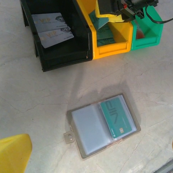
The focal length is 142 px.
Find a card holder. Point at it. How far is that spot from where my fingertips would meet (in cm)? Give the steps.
Where the fingertips would meet: at (101, 140), depth ~ 9.3 cm
Card holder: at (84, 135), depth ~ 30.5 cm
Forward = object depth - fingertip depth = 30.5 - 9.3 = 21.2 cm
Right of the fingertips ~ -3.5 cm
Down from the fingertips ~ 6.9 cm
Distance = sqrt(forward**2 + right**2 + down**2) = sqrt(21.2**2 + (-3.5)**2 + 6.9**2) = 22.6 cm
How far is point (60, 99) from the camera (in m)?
0.318
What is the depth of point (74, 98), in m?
0.328
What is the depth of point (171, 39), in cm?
53.3
